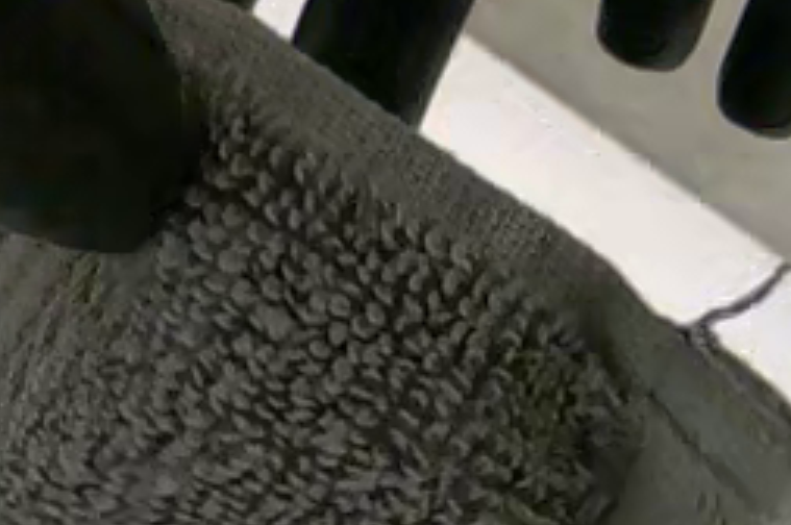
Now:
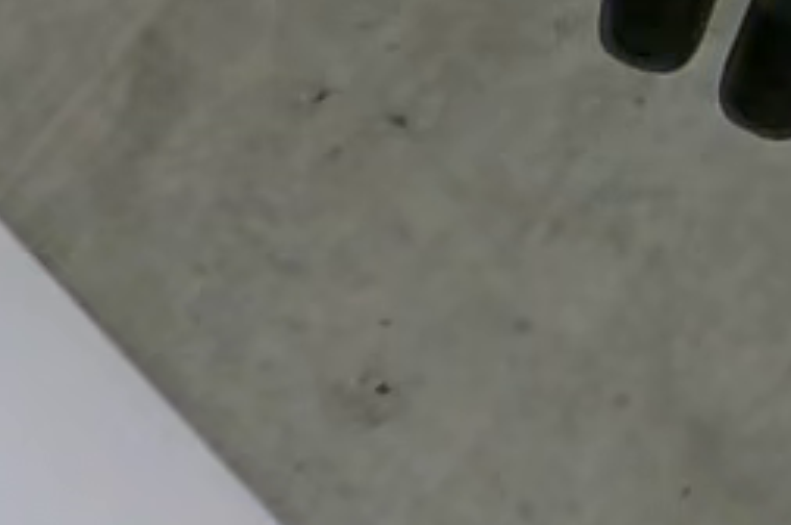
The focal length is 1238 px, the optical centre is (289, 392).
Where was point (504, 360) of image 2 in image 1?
out of view
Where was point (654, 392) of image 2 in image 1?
out of view
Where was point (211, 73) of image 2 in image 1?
out of view
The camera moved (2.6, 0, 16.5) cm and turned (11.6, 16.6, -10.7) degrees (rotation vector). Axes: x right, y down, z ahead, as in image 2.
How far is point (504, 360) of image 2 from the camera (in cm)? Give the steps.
Match in image 1: out of view, so can't triangulate
Estimated depth: about 52.6 cm
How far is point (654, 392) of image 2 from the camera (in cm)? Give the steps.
Match in image 1: out of view, so can't triangulate
Estimated depth: about 50.4 cm
